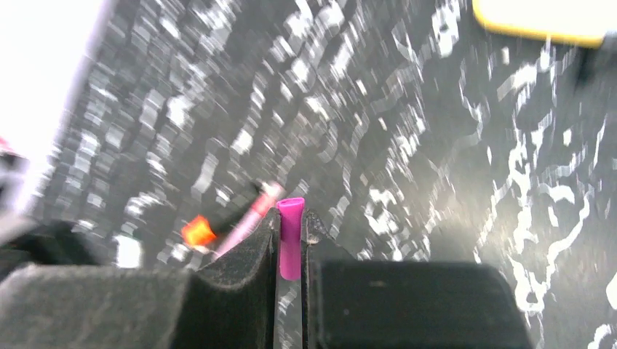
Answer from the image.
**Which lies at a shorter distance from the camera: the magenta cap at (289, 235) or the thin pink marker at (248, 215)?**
magenta cap

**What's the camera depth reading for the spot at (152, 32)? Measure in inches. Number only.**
18.7

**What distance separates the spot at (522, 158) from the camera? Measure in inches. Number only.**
10.5

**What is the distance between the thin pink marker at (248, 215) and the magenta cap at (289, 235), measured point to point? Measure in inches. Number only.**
8.9

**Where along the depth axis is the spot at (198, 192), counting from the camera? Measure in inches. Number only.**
15.6

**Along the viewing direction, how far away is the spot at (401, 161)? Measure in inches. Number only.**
12.1

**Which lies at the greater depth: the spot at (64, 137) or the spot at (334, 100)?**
spot at (64, 137)

